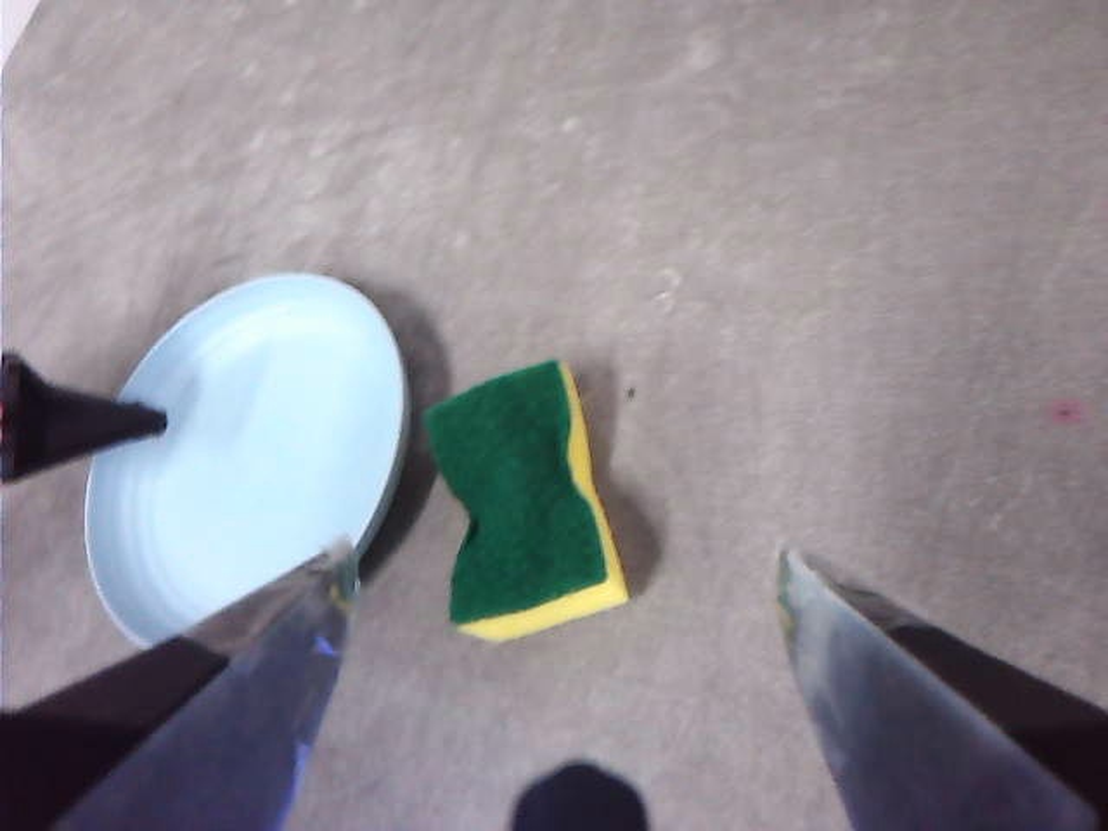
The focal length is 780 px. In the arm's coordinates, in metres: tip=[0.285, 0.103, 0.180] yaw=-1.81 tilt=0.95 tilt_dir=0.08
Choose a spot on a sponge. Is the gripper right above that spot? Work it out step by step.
Sponge: at (537, 566)
Where the gripper would land: (760, 710)
Gap right in the picture ≈ -0.071 m
Gap up in the picture ≈ 0.049 m
Picture right, in the arm's axes = (cos(yaw), sin(yaw)) = (cos(-1.81), sin(-1.81)) = (-0.237, -0.972)
Picture up, in the arm's axes = (-sin(yaw), cos(yaw)) = (0.972, -0.237)
Move = gap right × picture right + gap up × picture up = -0.071 × (-0.237, -0.972) + 0.049 × (0.972, -0.237) = (0.064, 0.057) m
Target = tip + move = (0.285, 0.103) + (0.064, 0.057) = (0.349, 0.160) m
Distance to move = √(0.064² + 0.057²) = 0.086 m
Lined up (within 0.02 m)? 0.086 ≥ 0.02, so no
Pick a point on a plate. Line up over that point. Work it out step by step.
Plate: at (279, 385)
Where the gripper would land: (760, 710)
Gap right in the picture ≈ -0.247 m
Gap up in the picture ≈ 0.184 m
Picture right, in the arm's axes = (cos(yaw), sin(yaw)) = (cos(-1.81), sin(-1.81)) = (-0.237, -0.972)
Picture up, in the arm's axes = (-sin(yaw), cos(yaw)) = (0.972, -0.237)
Move = gap right × picture right + gap up × picture up = -0.247 × (-0.237, -0.972) + 0.184 × (0.972, -0.237) = (0.237, 0.196) m
Target = tip + move = (0.285, 0.103) + (0.237, 0.196) = (0.522, 0.299) m
Distance to move = √(0.237² + 0.196²) = 0.308 m
Lined up before moving (within 0.02 m)? 0.308 ≥ 0.02, so no
